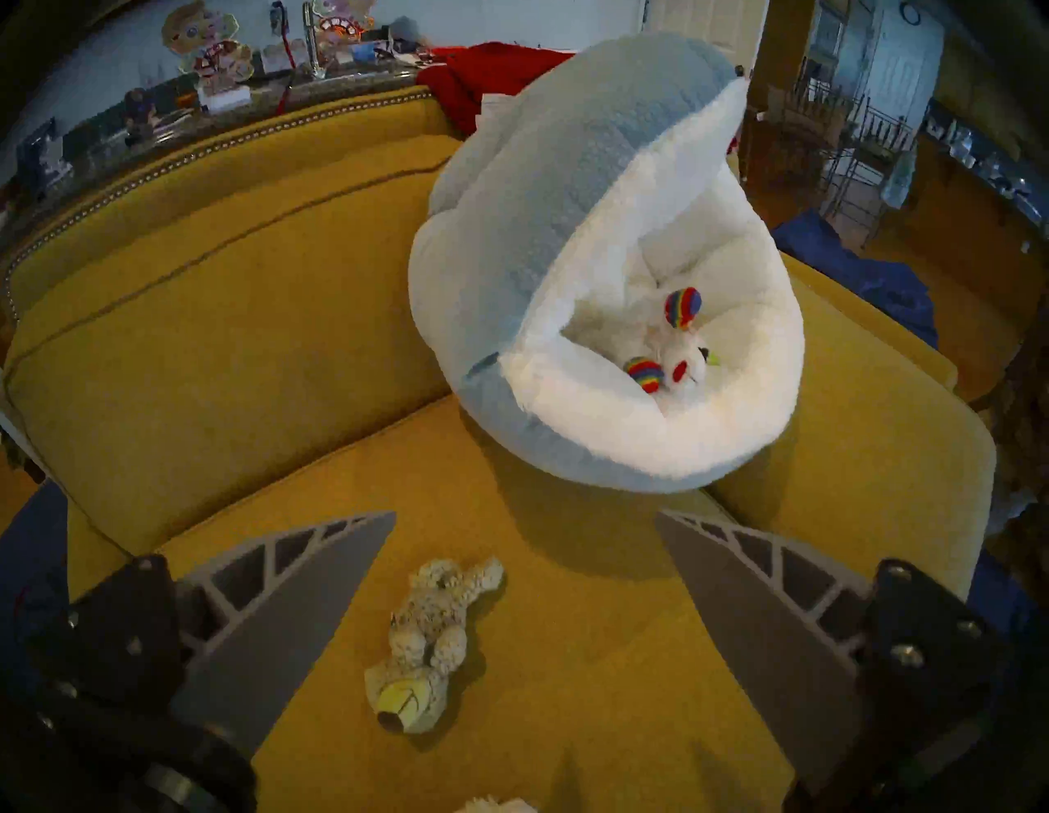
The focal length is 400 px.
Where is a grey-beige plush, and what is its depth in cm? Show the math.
Pixel: (431, 641)
Opposite edges: (393, 718), (460, 566)
Size in the image = √((460 - 393)² + (718 - 566)²) = 166 px
True size ≈ 11.9 cm
Depth = focal length · true size / size in the image = 400 · 11.9 / 166 = 28.7 cm
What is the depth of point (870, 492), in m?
0.43
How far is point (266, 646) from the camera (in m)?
0.06
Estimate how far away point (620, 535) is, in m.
0.38
